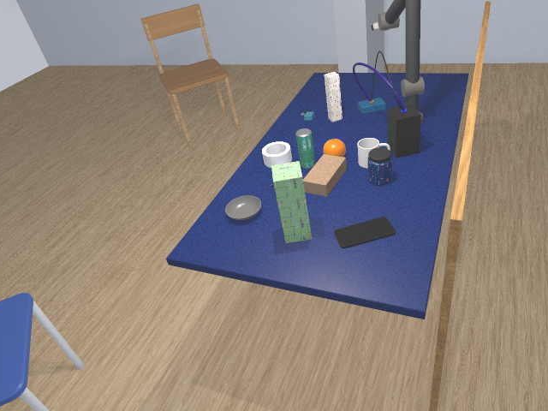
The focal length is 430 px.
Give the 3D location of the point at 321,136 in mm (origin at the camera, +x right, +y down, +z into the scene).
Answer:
(185, -268, 1673)

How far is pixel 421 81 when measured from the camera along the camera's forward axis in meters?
1.52

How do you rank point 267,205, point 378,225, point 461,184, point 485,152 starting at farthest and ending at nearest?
1. point 485,152
2. point 267,205
3. point 378,225
4. point 461,184

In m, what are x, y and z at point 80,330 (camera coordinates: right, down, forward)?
(-0.884, 0.575, 1.997)

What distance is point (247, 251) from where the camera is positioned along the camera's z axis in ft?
4.04

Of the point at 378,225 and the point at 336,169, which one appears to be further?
the point at 336,169

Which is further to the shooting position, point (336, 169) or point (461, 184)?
point (336, 169)

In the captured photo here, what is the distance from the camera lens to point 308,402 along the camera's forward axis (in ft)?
5.09

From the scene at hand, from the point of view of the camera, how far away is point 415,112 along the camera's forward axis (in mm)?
1396

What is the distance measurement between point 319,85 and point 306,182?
2.798 feet

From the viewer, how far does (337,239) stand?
1.20 meters

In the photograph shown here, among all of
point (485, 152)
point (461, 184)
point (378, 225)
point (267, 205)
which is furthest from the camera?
point (485, 152)

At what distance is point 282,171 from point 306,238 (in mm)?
217

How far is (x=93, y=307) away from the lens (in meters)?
2.10

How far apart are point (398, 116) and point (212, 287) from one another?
118.6cm

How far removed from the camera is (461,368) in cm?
154.9

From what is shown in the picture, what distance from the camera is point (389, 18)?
1572 millimetres

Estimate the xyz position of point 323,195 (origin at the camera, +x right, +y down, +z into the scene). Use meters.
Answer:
(0.157, -0.031, 1.374)

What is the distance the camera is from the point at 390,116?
4.722 ft

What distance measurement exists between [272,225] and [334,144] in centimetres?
38.6

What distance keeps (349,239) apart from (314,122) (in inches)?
28.83

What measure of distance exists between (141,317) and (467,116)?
161.8cm
